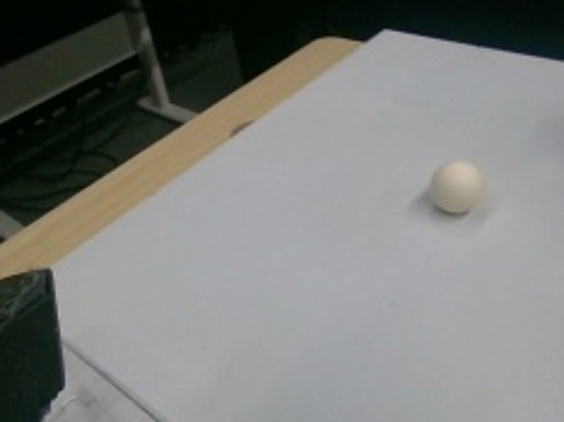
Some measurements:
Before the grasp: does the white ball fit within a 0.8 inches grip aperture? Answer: No.
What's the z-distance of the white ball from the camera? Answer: It's 15.3 inches away.
